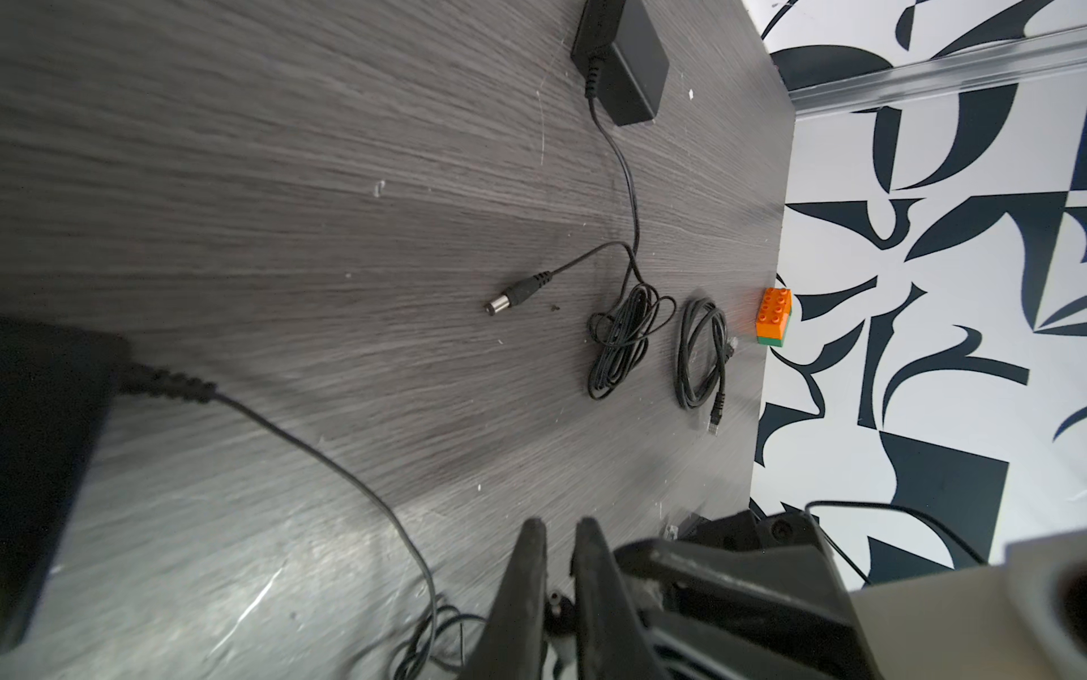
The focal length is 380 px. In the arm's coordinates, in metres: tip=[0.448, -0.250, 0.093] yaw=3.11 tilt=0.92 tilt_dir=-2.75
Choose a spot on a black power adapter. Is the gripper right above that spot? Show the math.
Black power adapter: pixel (617, 43)
Where the gripper would land: (396, 453)
Offset right in the image ≈ 0.096 m
Offset up in the image ≈ 0.159 m
Image right, in the arm's axes = (cos(yaw), sin(yaw)) = (cos(3.11), sin(3.11)) = (-1.000, 0.032)
Image up, in the arm's axes = (-sin(yaw), cos(yaw)) = (-0.032, -1.000)
Move = offset right · image right + offset up · image up = 0.096 · (-1.000, 0.032) + 0.159 · (-0.032, -1.000) = (-0.101, -0.156) m
New position = tip + move = (0.448, -0.250) + (-0.101, -0.156) = (0.347, -0.406) m
Length of the move = √((-0.101)² + (-0.156)²) = 0.186 m
Lined up (within 0.02 m)? 0.186 ≥ 0.02, so no
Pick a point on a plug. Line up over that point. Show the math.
Plug: pixel (526, 287)
Where the gripper would land: (396, 453)
Offset right in the image ≈ 0.059 m
Offset up in the image ≈ 0.057 m
Image right, in the arm's axes = (cos(yaw), sin(yaw)) = (cos(3.11), sin(3.11)) = (-1.000, 0.032)
Image up, in the arm's axes = (-sin(yaw), cos(yaw)) = (-0.032, -1.000)
Move = offset right · image right + offset up · image up = 0.059 · (-1.000, 0.032) + 0.057 · (-0.032, -1.000) = (-0.061, -0.055) m
New position = tip + move = (0.448, -0.250) + (-0.061, -0.055) = (0.387, -0.305) m
Length of the move = √((-0.061)² + (-0.055)²) = 0.082 m
Lined up before the move (within 0.02 m)? 0.082 ≥ 0.02, so no
